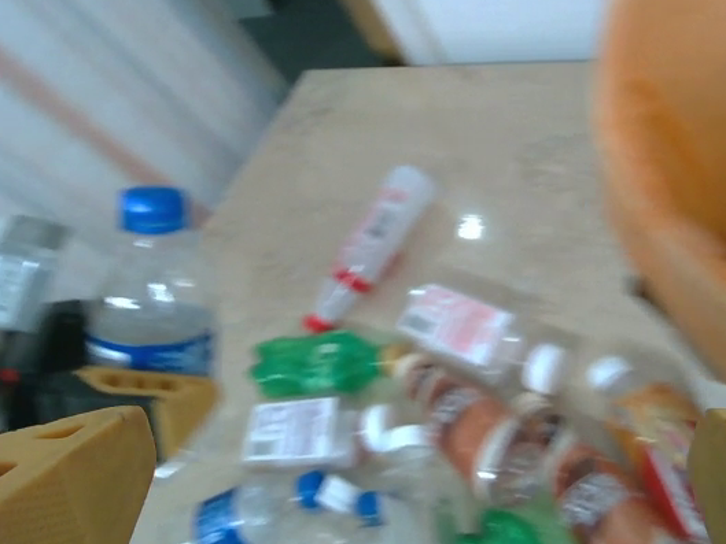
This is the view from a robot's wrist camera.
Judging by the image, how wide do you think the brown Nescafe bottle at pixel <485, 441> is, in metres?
0.06
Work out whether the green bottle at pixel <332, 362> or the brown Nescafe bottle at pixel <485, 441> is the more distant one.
green bottle
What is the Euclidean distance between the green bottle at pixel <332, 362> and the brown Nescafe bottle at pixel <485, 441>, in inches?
8
